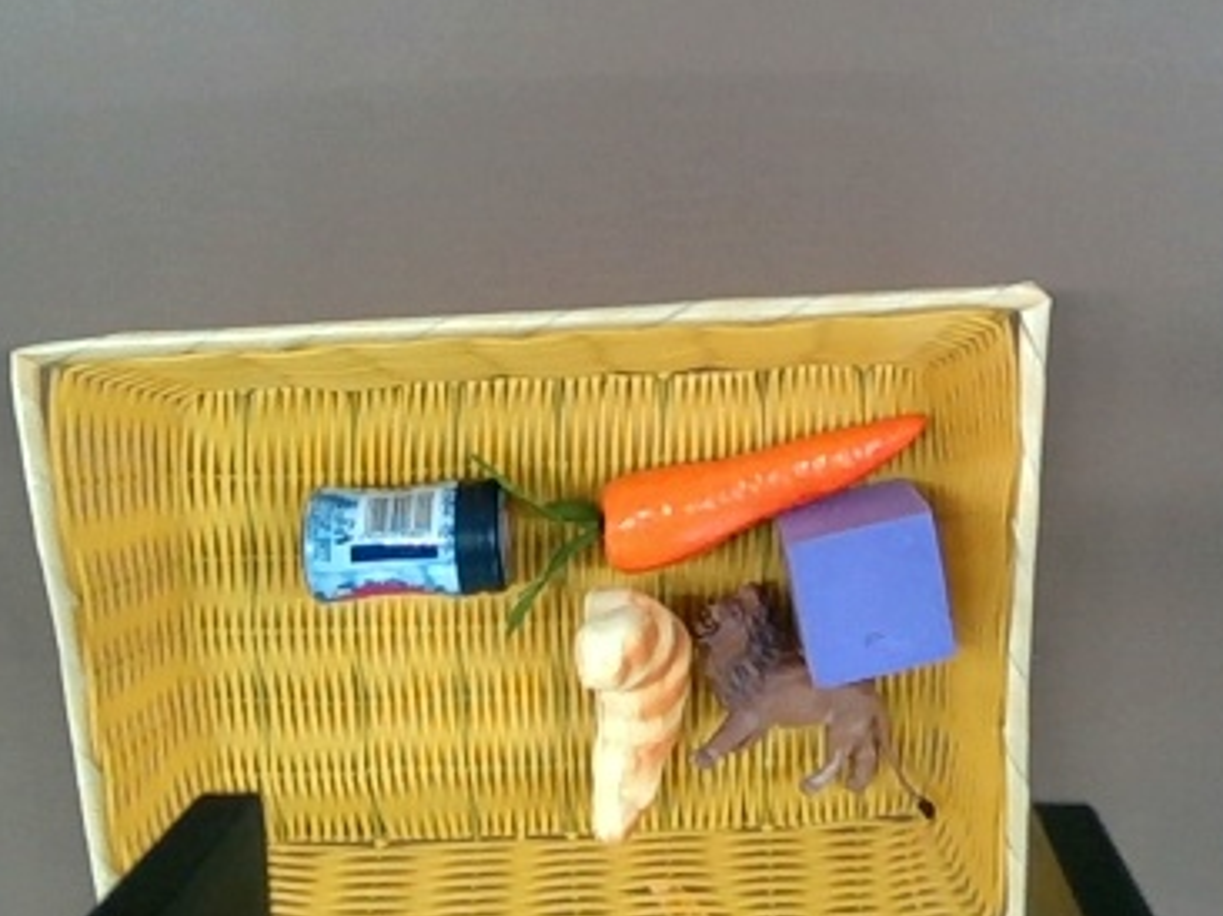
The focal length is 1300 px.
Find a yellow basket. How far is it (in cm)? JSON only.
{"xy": [172, 556], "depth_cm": 55.0}
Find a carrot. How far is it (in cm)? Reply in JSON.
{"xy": [756, 493], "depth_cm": 53.2}
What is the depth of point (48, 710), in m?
0.57
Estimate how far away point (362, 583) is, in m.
0.52
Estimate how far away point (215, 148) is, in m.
0.53
